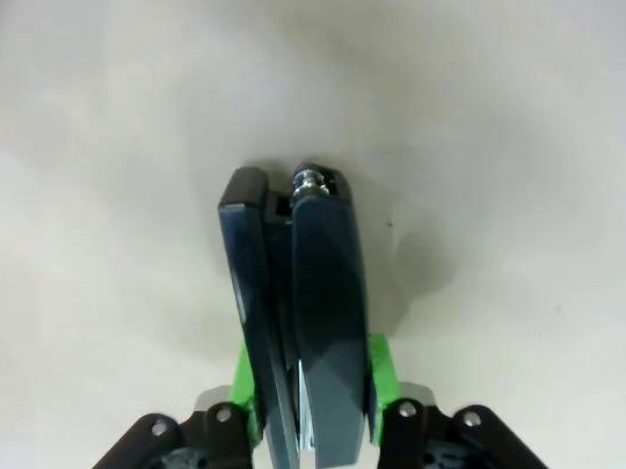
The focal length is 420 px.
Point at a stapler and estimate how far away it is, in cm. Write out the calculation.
Location: (299, 294)
Edges: (243, 328), (366, 304)
Span in pixels = √((366 - 243)² + (328 - 304)²) = 125 px
Real span ≈ 3.4 cm
Distance from the camera = focal length × real span / span in pixels = 420 × 3.4 / 125 = 11.4 cm
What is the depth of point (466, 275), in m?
0.147
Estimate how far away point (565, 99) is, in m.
0.114
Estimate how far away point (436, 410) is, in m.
0.105
